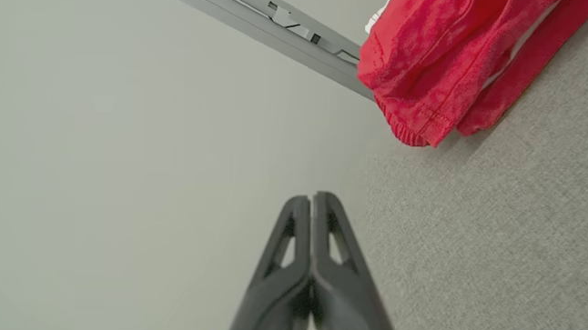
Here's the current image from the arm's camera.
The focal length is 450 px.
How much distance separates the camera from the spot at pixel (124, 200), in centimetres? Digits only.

81

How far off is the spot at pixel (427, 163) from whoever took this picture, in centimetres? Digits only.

31

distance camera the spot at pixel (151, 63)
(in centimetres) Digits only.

69

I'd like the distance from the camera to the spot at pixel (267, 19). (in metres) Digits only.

0.65

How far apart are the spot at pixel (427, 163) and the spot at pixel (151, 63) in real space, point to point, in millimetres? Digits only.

513

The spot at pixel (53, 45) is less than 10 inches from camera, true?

nope

